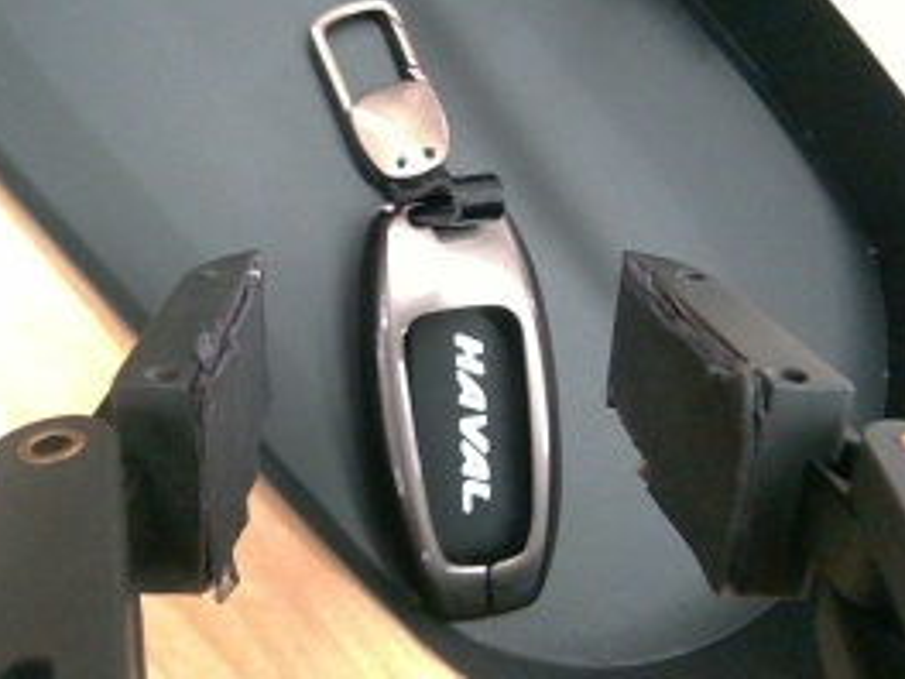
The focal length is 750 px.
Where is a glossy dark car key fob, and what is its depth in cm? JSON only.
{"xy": [454, 330], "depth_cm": 15.5}
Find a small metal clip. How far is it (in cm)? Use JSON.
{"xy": [395, 114], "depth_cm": 17.0}
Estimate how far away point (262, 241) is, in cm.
16.6
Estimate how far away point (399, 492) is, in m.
0.152
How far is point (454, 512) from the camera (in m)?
0.151
